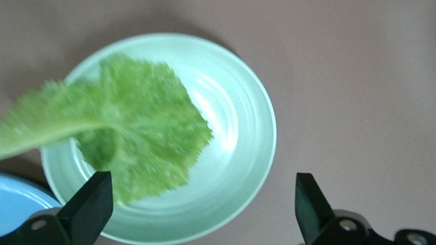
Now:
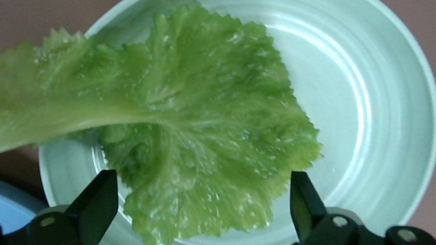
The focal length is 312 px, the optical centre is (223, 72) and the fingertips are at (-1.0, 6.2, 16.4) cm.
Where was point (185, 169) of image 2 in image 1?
[130, 153]
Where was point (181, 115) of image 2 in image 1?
[124, 121]
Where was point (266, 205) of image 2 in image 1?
[184, 171]
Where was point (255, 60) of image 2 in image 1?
[166, 86]
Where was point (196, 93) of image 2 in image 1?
[132, 108]
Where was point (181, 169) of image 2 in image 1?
[128, 152]
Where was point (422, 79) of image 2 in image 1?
[263, 97]
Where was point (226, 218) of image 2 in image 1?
[161, 183]
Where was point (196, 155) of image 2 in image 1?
[136, 143]
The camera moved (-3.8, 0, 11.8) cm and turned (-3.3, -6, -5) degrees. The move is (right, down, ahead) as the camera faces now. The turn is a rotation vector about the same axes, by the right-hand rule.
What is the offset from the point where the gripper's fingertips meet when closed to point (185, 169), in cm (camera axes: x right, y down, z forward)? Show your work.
Match in image 1: (130, 153)
Lens distortion: small
With the camera's turn undone = (130, 153) rotated by (3.3, 6, 5) degrees = (160, 126)
Disparity in y = 126 - 169 = -43 px
Pixels from centre = 126 - 72 = 54 px
Depth = (focal length * move down - pixels from centre * move ahead) / disparity = (312 * 0 - 54 * 11.8) / (-43) = (0 - 637.2) / (-43) = -637.2 / (-43) = 14.8 cm
Right of the camera = (x - centre x) * depth / focal length = (185 - 223) * 14.8 / 312 = -1.8 cm
Down from the camera = (y - centre y) * depth / focal length = (169 - 72) * 14.8 / 312 = 4.6 cm
From the fingertips = (right, down, depth) - fingertips = (-1.8, 4.6, 14.8) - (-1.0, 6.2, 16.4) = (-0.8, -1.6, -1.6) cm
Would the fingertips close on that exact spot? maybe
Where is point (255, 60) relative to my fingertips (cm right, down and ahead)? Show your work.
Match in image 1: (166, 86)
Lens distortion: small
With the camera's turn undone = (166, 86) rotated by (3.3, 6, 5) degrees = (199, 64)
Disparity in x = 199 - 255 = -56 px
Pixels from centre = 199 - 223 = -24 px
Depth = (focal length * move right - pixels from centre * move ahead) / disparity = (312 * (-3.8) - (-24) * 11.8) / (-56) = (-1185.6 - (-283.2)) / (-56) = -902.4 / (-56) = 16.1 cm
Right of the camera = (x - centre x) * depth / focal length = (255 - 223) * 16.1 / 312 = 1.7 cm
Down from the camera = (y - centre y) * depth / focal length = (60 - 72) * 16.1 / 312 = -0.6 cm
From the fingertips = (right, down, depth) - fingertips = (1.7, -0.6, 16.1) - (-1.0, 6.2, 16.4) = (2.7, -6.8, -0.3) cm
Would the fingertips close on that exact spot? no
